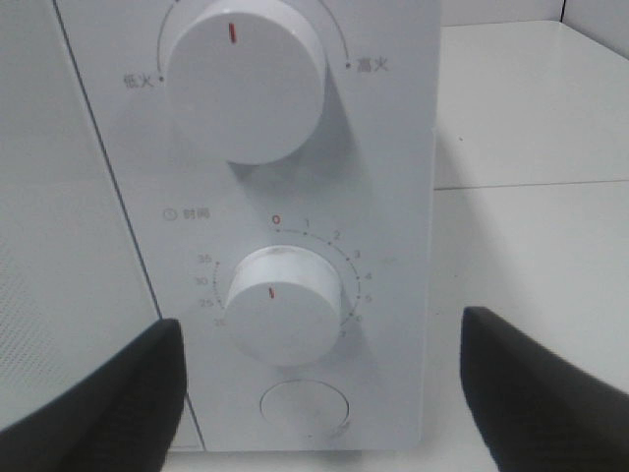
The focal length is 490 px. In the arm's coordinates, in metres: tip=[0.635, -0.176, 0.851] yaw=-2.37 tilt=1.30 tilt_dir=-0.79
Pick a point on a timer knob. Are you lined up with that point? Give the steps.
Timer knob: at (286, 308)
Going straight down, the gripper lands: below the image
Gap right in the image ≈ -0.007 m
Gap up in the image ≈ 0.021 m
Image right, in the arm's axes = (cos(yaw), sin(yaw)) = (cos(-2.37), sin(-2.37)) = (-0.717, -0.697)
Image up, in the arm's axes = (-sin(yaw), cos(yaw)) = (0.697, -0.717)
Move = gap right · image right + gap up · image up = -0.007 · (-0.717, -0.697) + 0.021 · (0.697, -0.717) = (0.020, -0.010) m
New position = tip + move = (0.635, -0.176) + (0.020, -0.010) = (0.655, -0.186) m
Distance to move = √(0.020² + (-0.010)²) = 0.022 m
Lined up (within 0.02 m)? 0.022 ≥ 0.02, so no
